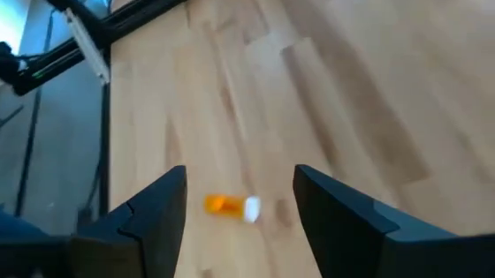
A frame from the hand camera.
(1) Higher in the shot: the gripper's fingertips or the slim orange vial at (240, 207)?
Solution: the gripper's fingertips
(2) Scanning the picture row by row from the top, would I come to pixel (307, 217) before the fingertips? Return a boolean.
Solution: false
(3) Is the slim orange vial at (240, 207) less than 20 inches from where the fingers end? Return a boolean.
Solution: true
